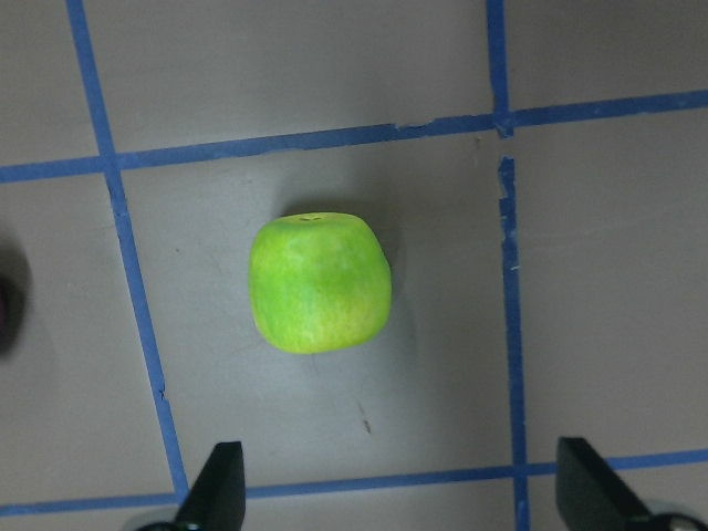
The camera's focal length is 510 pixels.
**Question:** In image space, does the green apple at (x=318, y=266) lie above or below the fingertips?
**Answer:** In the 2D image, the green apple at (x=318, y=266) is above the fingertips.

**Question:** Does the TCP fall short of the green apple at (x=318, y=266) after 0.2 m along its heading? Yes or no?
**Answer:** no

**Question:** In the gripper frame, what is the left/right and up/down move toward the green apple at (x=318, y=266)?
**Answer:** The move is 0.032 m to the left and 0.047 m up.

